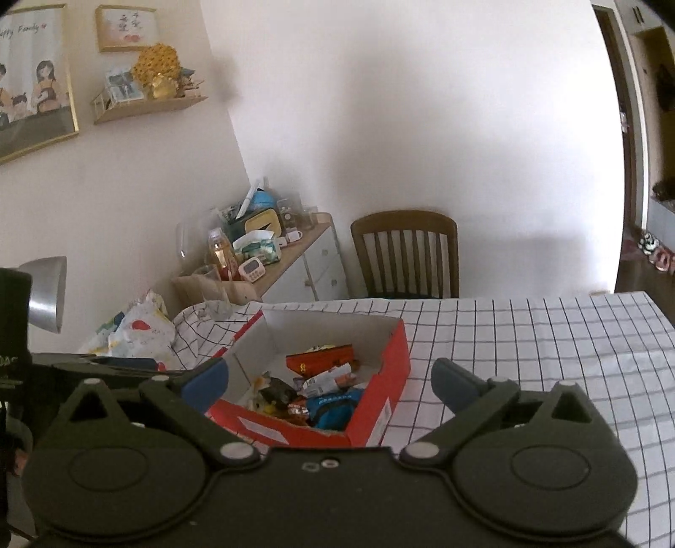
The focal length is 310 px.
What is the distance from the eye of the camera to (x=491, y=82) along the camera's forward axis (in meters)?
0.808

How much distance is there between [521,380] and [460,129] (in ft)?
2.968

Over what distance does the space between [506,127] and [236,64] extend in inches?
43.42

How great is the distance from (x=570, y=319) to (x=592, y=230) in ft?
2.604

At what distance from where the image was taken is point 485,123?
897 mm

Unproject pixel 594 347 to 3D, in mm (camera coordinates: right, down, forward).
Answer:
(437, 100, 378)

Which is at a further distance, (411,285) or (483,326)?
(411,285)

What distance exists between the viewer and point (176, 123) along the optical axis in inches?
36.94

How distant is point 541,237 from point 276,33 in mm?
1323

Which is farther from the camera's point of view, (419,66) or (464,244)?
(464,244)

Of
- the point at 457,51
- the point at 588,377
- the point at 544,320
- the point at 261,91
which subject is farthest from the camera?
the point at 261,91

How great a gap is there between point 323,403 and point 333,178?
1.015 m

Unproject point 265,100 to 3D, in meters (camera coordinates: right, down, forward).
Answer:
(-0.268, -0.767, 1.111)

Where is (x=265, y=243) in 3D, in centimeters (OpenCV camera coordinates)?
(-20.8, -14.2, 98.1)

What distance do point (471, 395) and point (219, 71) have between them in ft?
4.933

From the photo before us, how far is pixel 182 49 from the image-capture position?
0.892 metres

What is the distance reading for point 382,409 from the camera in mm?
378

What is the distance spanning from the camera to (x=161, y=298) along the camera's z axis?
830 millimetres

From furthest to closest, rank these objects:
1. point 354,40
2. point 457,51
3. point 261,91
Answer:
point 261,91 > point 354,40 > point 457,51

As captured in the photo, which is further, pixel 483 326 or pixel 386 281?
pixel 386 281

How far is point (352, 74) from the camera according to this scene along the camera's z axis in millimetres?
963

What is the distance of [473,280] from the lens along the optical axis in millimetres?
1209

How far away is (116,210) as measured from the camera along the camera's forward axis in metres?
0.754
